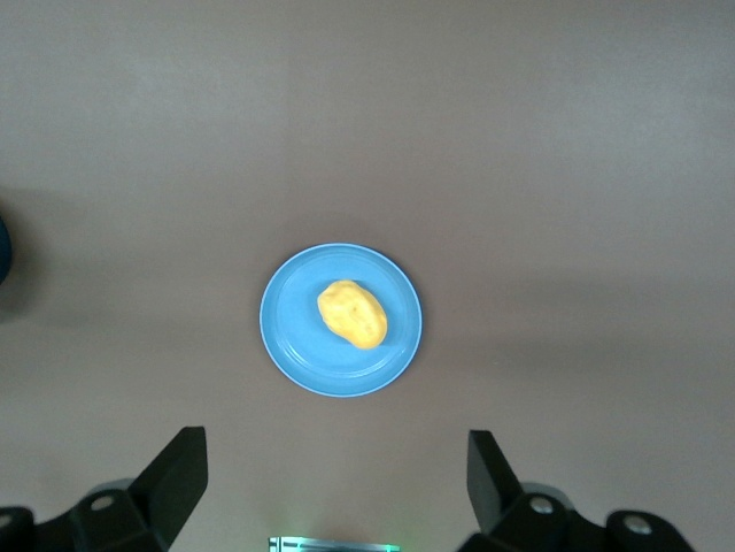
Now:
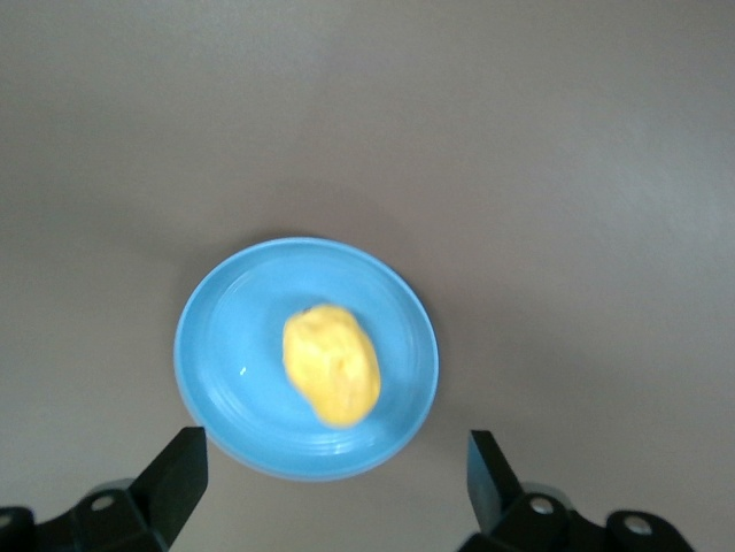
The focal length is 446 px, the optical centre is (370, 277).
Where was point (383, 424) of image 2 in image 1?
[400, 344]
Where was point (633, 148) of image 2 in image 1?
[478, 125]
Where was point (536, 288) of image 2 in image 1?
[459, 227]
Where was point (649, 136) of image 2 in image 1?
[484, 115]
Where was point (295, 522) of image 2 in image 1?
[374, 432]
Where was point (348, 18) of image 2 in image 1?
[291, 122]
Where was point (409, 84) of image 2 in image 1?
[336, 142]
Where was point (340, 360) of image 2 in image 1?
[353, 307]
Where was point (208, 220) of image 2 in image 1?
[256, 259]
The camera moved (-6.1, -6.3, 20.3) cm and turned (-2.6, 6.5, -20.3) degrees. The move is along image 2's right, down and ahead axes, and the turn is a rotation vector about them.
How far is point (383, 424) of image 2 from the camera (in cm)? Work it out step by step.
In image 1: (400, 344)
Lens distortion: small
Corrected for the turn = (400, 344) rotated by (2.6, -6.5, 20.3) degrees = (329, 321)
Disparity in y = 321 - 424 = -103 px
Pixels from centre = 321 - 277 = 44 px
Depth = (focal length × move down - pixels from centre × move ahead) / disparity = (446 × (-6.3) - 44 × 20.3) / (-103) = (-2809.8 - 893.2) / (-103) = -3703 / (-103) = 36.0 cm
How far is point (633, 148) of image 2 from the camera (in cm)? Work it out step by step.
In image 1: (478, 125)
Lens distortion: small
Corrected for the turn = (478, 125) rotated by (2.6, -6.5, 20.3) degrees = (476, 145)
Disparity in x = 476 - 633 = -157 px
Pixels from centre = 476 - 370 = 106 px
Depth = (focal length × move right - pixels from centre × move ahead) / disparity = (446 × (-6.1) - 106 × 20.3) / (-157) = (-2720.6 - 2151.8) / (-157) = -4872.4 / (-157) = 31.0 cm
